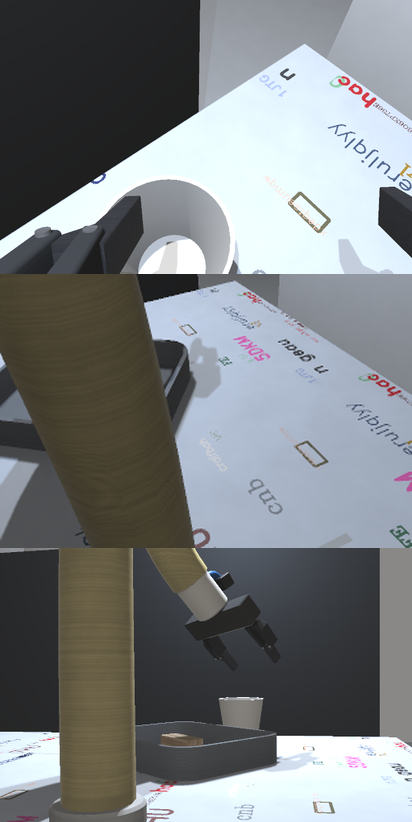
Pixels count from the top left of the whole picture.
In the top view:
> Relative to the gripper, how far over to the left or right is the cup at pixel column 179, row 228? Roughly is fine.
56 millimetres to the left
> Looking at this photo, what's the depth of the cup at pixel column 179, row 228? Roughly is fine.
Approximately 269 millimetres
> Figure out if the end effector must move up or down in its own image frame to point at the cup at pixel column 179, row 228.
Down
